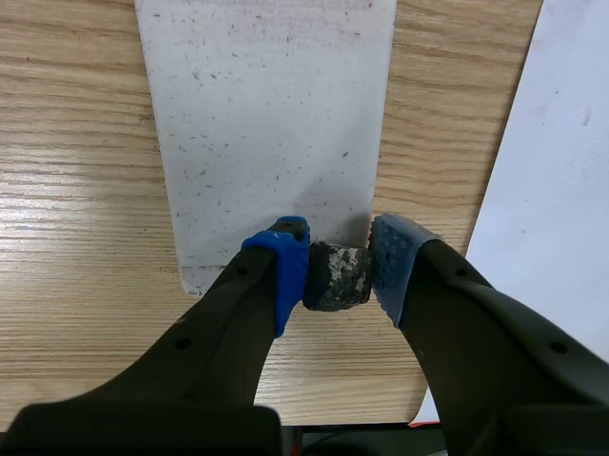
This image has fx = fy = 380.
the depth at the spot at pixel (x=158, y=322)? In this image, the depth of the spot at pixel (x=158, y=322) is roughly 0.144 m.
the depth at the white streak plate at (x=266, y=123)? In this image, the depth of the white streak plate at (x=266, y=123) is roughly 0.097 m.
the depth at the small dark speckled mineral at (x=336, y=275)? In this image, the depth of the small dark speckled mineral at (x=336, y=275) is roughly 0.125 m.
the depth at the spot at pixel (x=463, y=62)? In this image, the depth of the spot at pixel (x=463, y=62) is roughly 0.105 m.
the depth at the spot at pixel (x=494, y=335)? In this image, the depth of the spot at pixel (x=494, y=335) is roughly 0.081 m.
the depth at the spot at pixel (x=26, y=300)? In this image, the depth of the spot at pixel (x=26, y=300) is roughly 0.136 m.
